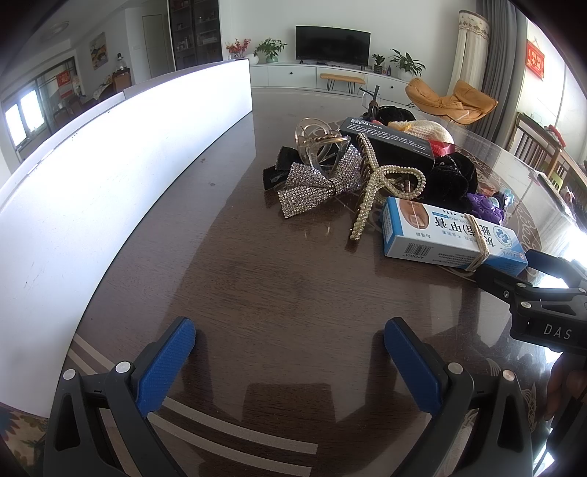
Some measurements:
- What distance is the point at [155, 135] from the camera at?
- Estimated at 15.2 centimetres.
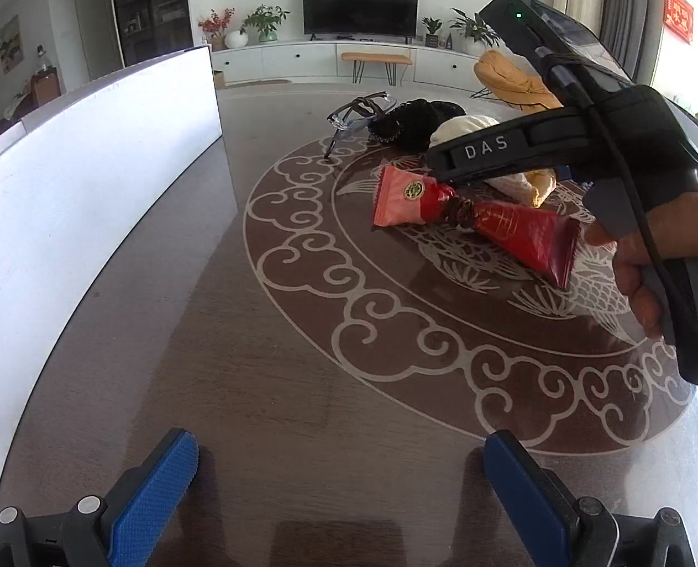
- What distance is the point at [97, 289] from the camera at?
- Estimated at 16.0 centimetres.
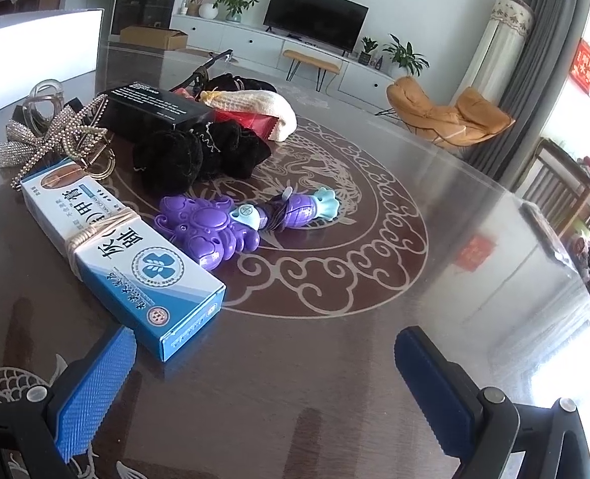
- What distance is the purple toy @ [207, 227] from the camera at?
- Estimated at 16.1 centimetres.
